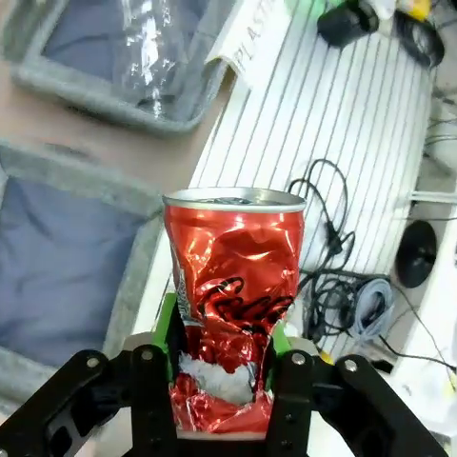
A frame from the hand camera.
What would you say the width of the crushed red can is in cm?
approx. 4.1 centimetres
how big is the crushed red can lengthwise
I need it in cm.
approx. 7.2 centimetres
